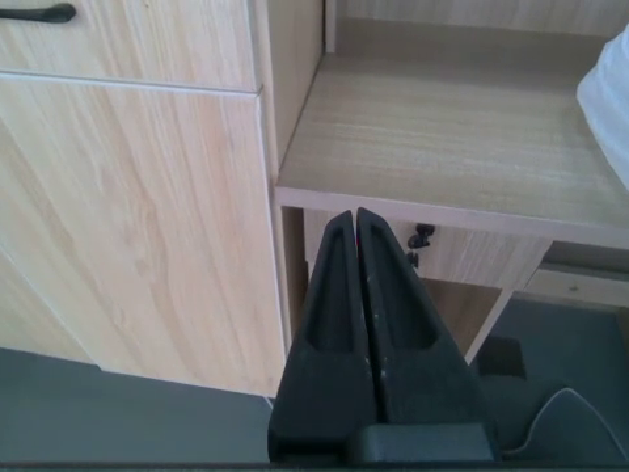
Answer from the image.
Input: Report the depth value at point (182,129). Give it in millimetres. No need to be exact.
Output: about 448 mm
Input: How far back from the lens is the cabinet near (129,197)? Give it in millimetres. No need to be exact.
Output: about 520 mm
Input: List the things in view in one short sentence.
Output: There is light wood furniture with a dark handle, a wooden surface, something white at the right edge, a cable on a grey floor, and a black gripper.
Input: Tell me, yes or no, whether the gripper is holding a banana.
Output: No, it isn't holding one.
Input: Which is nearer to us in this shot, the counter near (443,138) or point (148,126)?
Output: point (148,126)
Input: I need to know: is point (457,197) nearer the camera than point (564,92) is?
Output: yes
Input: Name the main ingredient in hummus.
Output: Chickpeas
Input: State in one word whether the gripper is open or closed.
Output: Closed
